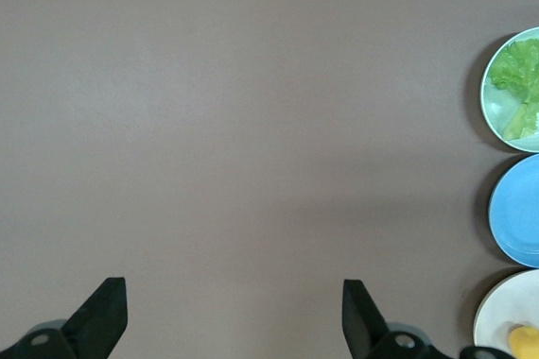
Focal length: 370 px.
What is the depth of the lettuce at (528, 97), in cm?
61.4
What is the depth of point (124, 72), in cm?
60.3
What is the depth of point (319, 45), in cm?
59.7
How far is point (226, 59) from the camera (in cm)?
60.0
